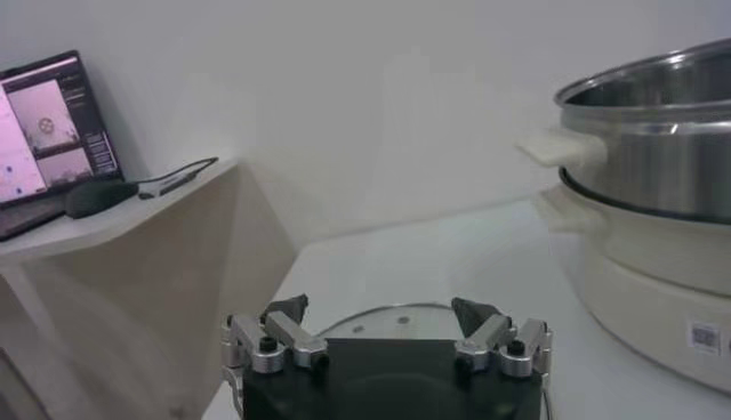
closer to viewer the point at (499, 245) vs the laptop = the point at (499, 245)
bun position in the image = no bun visible
